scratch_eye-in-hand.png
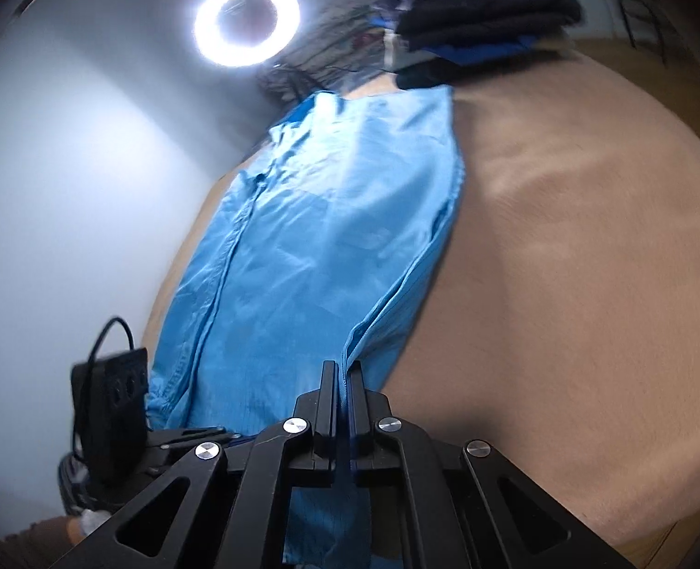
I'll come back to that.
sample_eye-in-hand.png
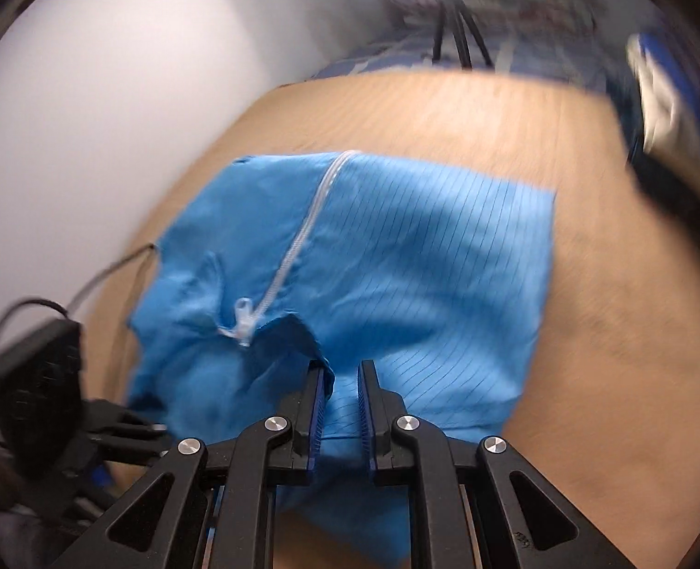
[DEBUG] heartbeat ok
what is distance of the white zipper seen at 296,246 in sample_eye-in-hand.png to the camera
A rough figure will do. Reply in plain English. 18 cm.
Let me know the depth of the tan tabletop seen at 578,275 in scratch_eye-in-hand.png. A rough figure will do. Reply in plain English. 13 cm, roughly.
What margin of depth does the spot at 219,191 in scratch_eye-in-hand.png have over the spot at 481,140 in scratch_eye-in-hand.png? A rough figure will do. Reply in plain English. Something like 49 cm.
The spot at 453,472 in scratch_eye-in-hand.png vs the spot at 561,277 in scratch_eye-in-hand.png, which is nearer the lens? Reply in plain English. The spot at 453,472 in scratch_eye-in-hand.png is the nearer one.
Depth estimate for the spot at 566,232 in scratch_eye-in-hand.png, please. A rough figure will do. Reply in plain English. Looks like 15 cm.
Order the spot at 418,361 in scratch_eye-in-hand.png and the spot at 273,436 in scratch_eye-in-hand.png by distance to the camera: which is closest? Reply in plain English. The spot at 273,436 in scratch_eye-in-hand.png, it seems.
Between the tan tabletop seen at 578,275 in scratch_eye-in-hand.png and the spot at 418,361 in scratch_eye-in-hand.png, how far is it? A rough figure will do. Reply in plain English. 11 cm or so.
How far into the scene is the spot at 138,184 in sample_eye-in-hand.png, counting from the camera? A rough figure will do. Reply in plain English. 38 cm.
